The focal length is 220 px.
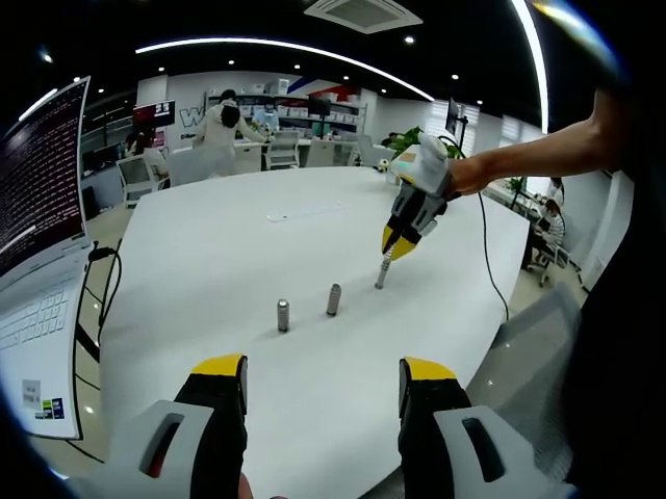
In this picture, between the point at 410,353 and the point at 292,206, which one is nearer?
the point at 410,353

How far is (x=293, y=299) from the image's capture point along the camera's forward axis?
356 millimetres

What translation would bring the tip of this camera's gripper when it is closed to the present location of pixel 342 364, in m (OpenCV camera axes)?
(0.016, 0.079, 0.151)

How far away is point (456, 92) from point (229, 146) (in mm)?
6074

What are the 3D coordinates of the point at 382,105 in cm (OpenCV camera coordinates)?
(183.3, -521.0, 594.5)

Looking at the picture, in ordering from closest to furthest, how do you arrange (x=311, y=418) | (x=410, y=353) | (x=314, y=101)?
(x=311, y=418), (x=410, y=353), (x=314, y=101)

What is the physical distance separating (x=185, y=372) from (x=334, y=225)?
504mm

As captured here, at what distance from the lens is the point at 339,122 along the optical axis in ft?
18.240

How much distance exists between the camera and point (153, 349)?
224 mm

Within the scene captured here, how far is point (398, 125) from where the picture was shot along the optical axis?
575.5cm

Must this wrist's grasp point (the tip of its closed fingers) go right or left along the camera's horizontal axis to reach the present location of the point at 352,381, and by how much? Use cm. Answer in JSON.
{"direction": "right", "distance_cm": 2.7}

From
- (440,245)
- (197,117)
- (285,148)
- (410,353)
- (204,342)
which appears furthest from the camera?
(197,117)

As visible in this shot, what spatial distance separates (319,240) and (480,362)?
0.428 meters

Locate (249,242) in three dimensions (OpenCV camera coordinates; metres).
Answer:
(-0.181, -0.039, 0.483)

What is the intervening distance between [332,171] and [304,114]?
16.138 ft

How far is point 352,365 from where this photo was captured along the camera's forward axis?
0.266 meters

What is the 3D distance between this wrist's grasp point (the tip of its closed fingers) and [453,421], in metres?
0.077

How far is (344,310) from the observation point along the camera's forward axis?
0.348 meters

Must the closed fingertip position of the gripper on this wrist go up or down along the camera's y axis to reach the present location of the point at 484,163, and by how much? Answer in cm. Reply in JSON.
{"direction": "up", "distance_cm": 20.6}

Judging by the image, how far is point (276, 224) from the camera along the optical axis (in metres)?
0.577

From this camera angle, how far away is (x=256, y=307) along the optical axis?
1.087 ft

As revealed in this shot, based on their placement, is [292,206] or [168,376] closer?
[168,376]

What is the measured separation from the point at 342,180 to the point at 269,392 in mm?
1016

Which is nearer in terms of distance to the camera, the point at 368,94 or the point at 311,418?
the point at 311,418

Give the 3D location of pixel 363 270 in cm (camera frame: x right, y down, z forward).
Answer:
(7.2, 2.3, 44.2)

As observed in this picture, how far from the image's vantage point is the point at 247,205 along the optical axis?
0.673m

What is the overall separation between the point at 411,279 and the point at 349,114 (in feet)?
22.142
